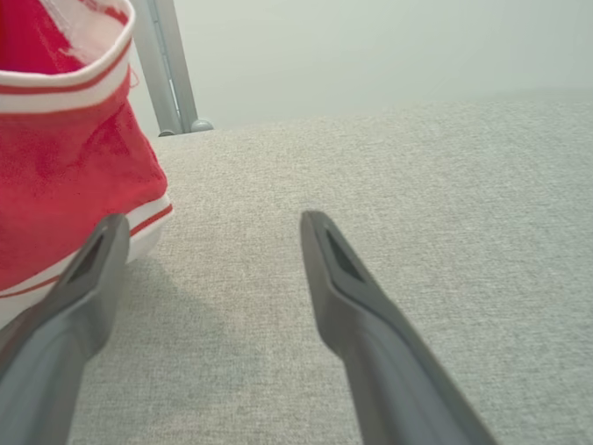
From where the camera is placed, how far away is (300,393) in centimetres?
18.9

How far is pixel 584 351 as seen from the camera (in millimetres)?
206

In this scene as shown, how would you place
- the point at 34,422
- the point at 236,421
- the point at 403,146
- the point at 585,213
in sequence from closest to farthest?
1. the point at 34,422
2. the point at 236,421
3. the point at 585,213
4. the point at 403,146

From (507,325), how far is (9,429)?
0.206 metres

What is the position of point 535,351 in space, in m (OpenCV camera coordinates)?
(0.096, 0.053, 0.206)

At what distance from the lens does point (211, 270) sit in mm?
240

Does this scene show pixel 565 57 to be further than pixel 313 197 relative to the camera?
Yes

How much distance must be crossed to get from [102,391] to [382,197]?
0.195 m

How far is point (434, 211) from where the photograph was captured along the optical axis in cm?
27.5

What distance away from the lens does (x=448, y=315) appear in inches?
8.60

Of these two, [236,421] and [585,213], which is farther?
[585,213]

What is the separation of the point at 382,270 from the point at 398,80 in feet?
1.520

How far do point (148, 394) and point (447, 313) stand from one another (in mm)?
140

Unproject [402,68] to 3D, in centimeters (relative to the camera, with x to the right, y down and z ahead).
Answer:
(14.2, -21.1, 62.3)

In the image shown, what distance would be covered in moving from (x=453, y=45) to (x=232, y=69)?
294 millimetres

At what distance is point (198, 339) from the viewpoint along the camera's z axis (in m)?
0.207

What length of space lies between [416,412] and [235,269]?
17.9 centimetres

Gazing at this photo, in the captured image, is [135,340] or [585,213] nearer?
[135,340]

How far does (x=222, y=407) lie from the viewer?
7.22 inches

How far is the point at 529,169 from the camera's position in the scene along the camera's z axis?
307 mm

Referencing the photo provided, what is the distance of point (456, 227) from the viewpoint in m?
0.263

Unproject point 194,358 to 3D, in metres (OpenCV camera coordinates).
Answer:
(-0.047, 0.063, 0.199)

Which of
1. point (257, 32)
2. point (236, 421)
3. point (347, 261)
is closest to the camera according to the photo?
point (347, 261)
